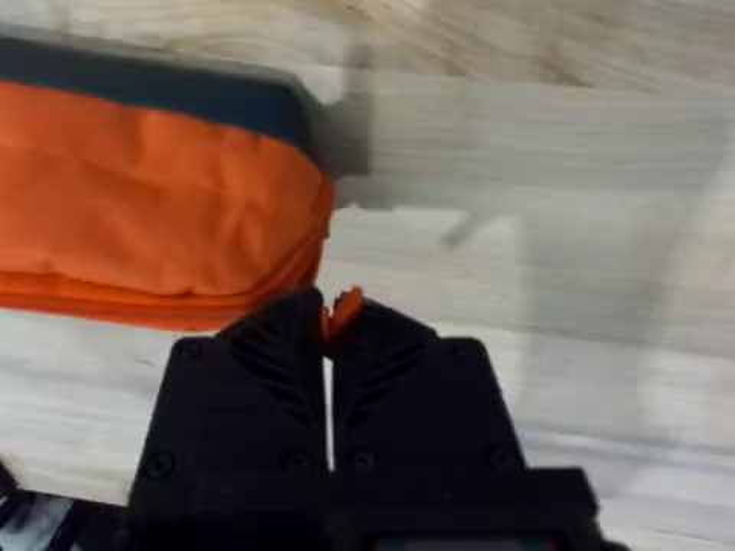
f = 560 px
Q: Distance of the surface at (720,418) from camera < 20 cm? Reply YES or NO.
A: NO
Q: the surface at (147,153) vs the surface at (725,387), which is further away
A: surface at (725,387)
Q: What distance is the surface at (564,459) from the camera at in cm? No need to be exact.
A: 39
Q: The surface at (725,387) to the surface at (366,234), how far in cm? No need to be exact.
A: 22
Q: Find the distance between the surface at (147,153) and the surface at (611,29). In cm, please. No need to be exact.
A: 17
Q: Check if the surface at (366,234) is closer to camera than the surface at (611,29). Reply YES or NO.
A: NO
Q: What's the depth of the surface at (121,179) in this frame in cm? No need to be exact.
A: 18
